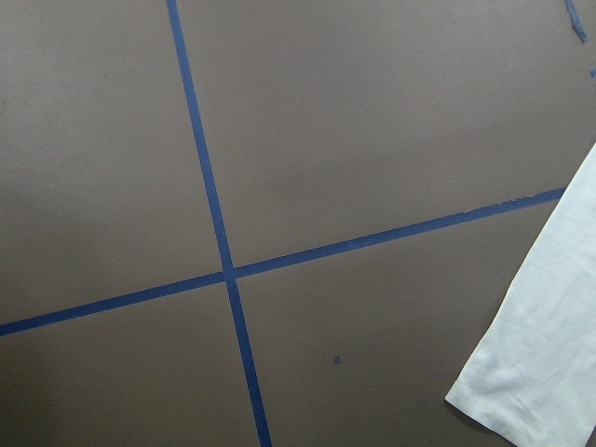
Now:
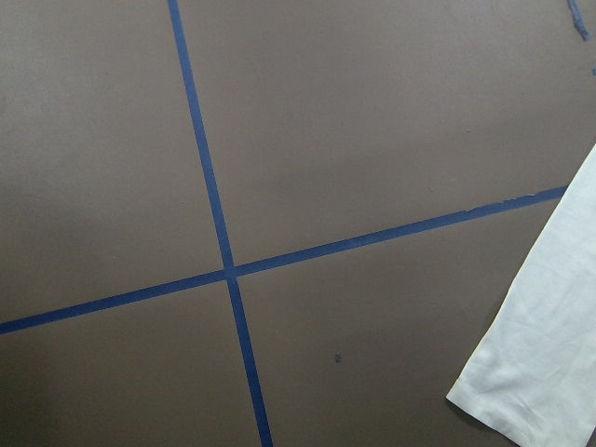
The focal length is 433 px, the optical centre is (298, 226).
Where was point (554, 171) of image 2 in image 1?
[553, 173]
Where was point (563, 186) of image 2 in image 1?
[562, 188]
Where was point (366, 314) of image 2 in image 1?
[365, 315]
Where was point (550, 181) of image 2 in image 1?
[549, 182]
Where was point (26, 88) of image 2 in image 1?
[26, 90]
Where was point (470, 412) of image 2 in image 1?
[469, 413]
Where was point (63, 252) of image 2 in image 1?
[63, 254]
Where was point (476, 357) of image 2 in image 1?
[474, 358]
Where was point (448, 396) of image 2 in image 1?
[447, 397]
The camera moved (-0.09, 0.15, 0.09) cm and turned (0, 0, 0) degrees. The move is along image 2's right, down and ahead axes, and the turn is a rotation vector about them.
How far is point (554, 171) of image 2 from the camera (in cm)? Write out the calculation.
Match in image 1: (553, 173)
Lens distortion: small
Corrected for the turn = (553, 173) rotated by (0, 0, 0) degrees = (553, 173)
Shift in y = 173 - 171 = 2 px, too small to triangulate
Depth by eye ≈ 41.8 cm
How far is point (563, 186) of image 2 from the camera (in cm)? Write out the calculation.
Match in image 1: (562, 188)
Lens distortion: small
Corrected for the turn = (562, 188) rotated by (0, 0, 0) degrees = (562, 188)
Shift in y = 188 - 186 = 2 px, too small to triangulate
Depth by eye ≈ 41.6 cm
